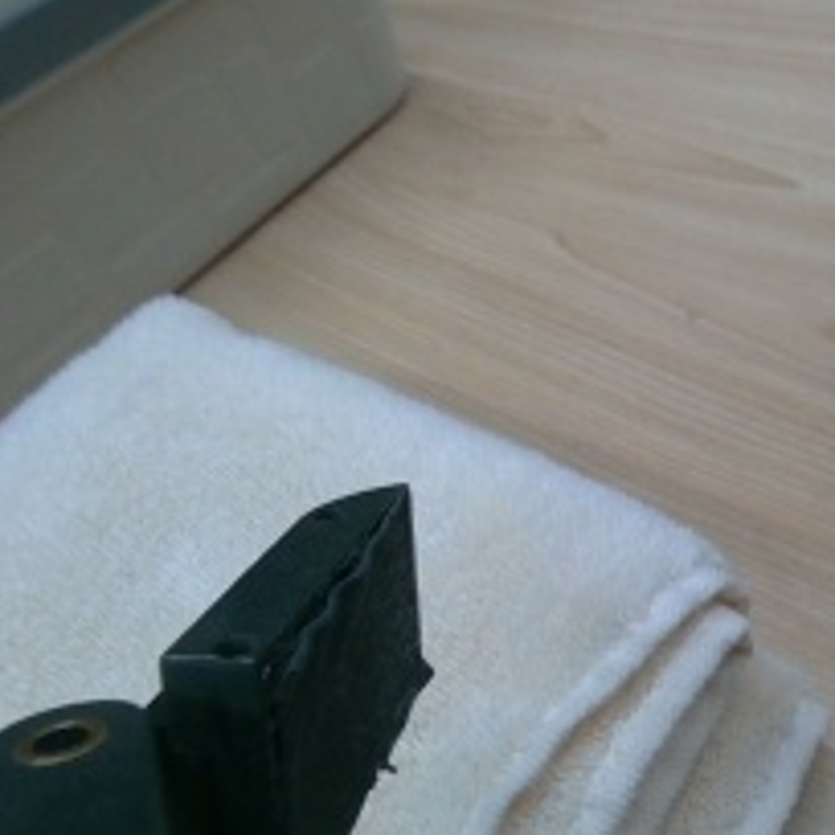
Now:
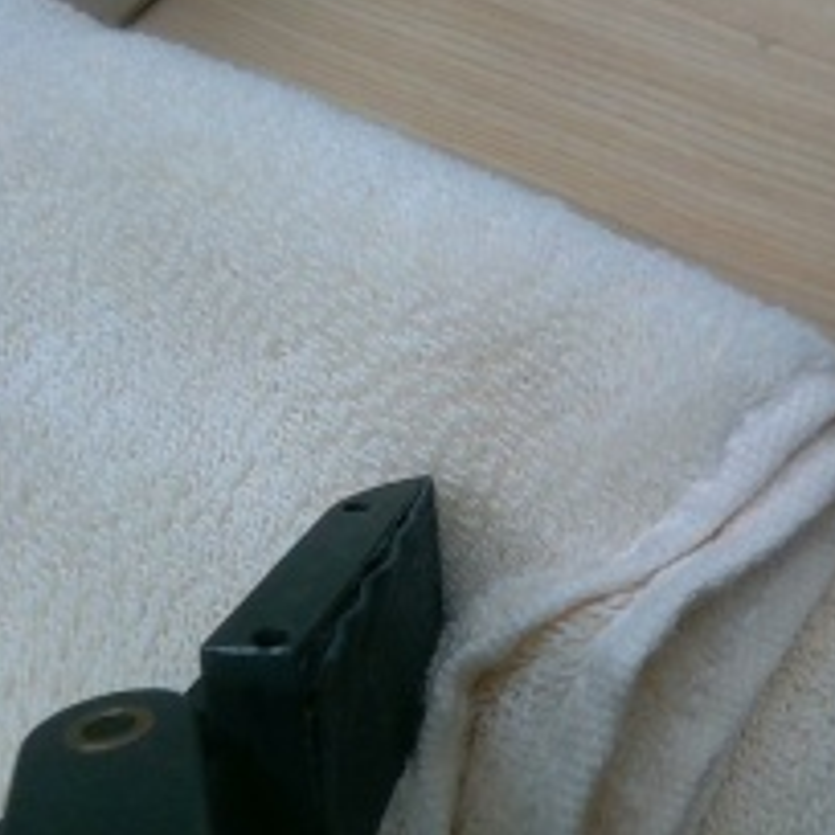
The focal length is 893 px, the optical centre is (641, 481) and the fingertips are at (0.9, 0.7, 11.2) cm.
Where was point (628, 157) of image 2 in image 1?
[587, 401]
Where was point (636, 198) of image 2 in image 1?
[592, 434]
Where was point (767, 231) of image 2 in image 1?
[688, 463]
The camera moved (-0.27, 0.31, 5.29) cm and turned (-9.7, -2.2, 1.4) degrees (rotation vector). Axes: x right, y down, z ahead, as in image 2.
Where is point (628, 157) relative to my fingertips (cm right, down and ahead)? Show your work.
Same point in image 1: (587, 401)
Lens distortion: small
Corrected for the turn = (587, 401) rotated by (9.7, 2.2, -1.4) degrees = (616, 246)
Parallax in y = 246 − 157 = 89 px
Pixels from centre = 246 − 481 = -235 px
Depth = (focal length × move down − pixels from centre × move ahead) ÷ parallax = (893 × 0.31 − (-235) × 5.29) ÷ 89 = (276.83 − (-1243.15)) ÷ 89 = 1519.98 ÷ 89 = 17.1 cm
Right of the camera = (x − centre x) × depth ÷ focal length = (628 − 641) × 17.1 ÷ 893 = -0.2 cm
Down from the camera = (y − centre y) × depth ÷ focal length = (157 − 481) × 17.1 ÷ 893 = -6.2 cm
Offset = (right, down, depth) − fingertips = (-0.2, -6.2, 17.1) − (0.9, 0.7, 11.2) = (-1.1, -6.9, 5.9) cm
Between the fingers? no
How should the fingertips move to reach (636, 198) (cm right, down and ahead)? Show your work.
Same point in image 1: (592, 434)
Lens distortion: small
Corrected for the turn = (592, 434) rotated by (9.7, 2.2, -1.4) degrees = (623, 281)
Parallax in y = 281 − 198 = 83 px
Pixels from centre = 281 − 481 = -200 px
Depth = (focal length × move down − pixels from centre × move ahead) ÷ parallax = (893 × 0.31 − (-200) × 5.29) ÷ 83 = (276.83 − (-1058)) ÷ 83 = 1334.83 ÷ 83 = 16.1 cm
Right of the camera = (x − centre x) × depth ÷ focal length = (636 − 641) × 16.1 ÷ 893 = -0.1 cm
Down from the camera = (y − centre y) × depth ÷ focal length = (198 − 481) × 16.1 ÷ 893 = -5.1 cm
Offset = (right, down, depth) − fingertips = (-0.1, -5.1, 16.1) − (0.9, 0.7, 11.2) = (-1.0, -5.8, 4.9) cm
Between the fingers? no
